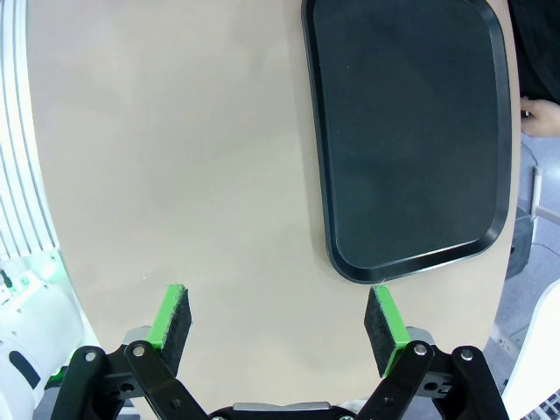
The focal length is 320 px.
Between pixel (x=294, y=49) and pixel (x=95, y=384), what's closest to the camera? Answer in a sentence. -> When pixel (x=294, y=49) and pixel (x=95, y=384) are compared by distance to the camera, the closer is pixel (x=95, y=384).
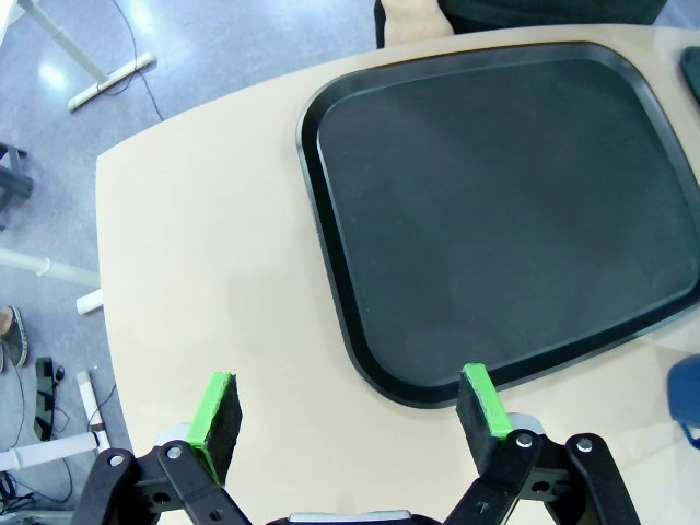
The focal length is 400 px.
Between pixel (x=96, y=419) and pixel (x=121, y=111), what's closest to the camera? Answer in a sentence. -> When pixel (x=96, y=419) and pixel (x=121, y=111) are compared by distance to the camera, the closer is pixel (x=96, y=419).
